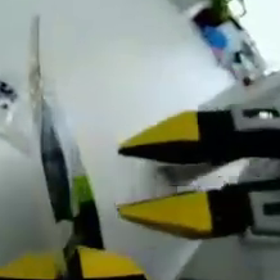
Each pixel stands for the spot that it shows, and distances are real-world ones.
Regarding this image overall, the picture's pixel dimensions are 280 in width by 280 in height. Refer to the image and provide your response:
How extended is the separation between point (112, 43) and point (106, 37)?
12 millimetres

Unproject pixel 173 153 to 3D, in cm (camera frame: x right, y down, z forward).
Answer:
(2.0, 0.8, 15.6)

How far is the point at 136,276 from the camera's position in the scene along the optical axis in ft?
0.271

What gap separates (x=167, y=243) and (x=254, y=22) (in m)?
2.317

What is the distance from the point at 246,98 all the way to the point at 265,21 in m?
2.258

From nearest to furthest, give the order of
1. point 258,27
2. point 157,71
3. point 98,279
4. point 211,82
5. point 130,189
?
point 98,279 < point 130,189 < point 157,71 < point 211,82 < point 258,27

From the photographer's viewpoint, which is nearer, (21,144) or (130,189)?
(21,144)

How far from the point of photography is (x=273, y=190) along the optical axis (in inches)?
5.23

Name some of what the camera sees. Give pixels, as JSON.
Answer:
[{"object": "pouch", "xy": [53, 138]}]

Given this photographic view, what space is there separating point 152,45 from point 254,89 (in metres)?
0.290

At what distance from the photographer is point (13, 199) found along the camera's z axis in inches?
6.02

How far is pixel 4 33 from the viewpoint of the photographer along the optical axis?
209 mm

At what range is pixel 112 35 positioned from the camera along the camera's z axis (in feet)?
1.215

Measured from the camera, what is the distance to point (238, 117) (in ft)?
0.509

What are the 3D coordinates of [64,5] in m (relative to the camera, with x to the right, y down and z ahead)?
(-0.089, -0.176, 0.315)

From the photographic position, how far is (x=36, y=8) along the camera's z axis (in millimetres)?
264

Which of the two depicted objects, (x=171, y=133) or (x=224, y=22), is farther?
(x=224, y=22)

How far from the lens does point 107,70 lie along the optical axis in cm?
31.1
